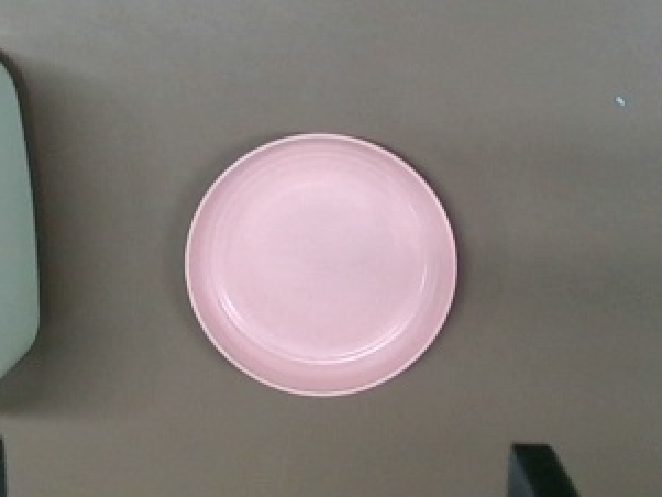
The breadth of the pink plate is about 20.2 centimetres.
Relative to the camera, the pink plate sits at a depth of 64.1 centimetres.
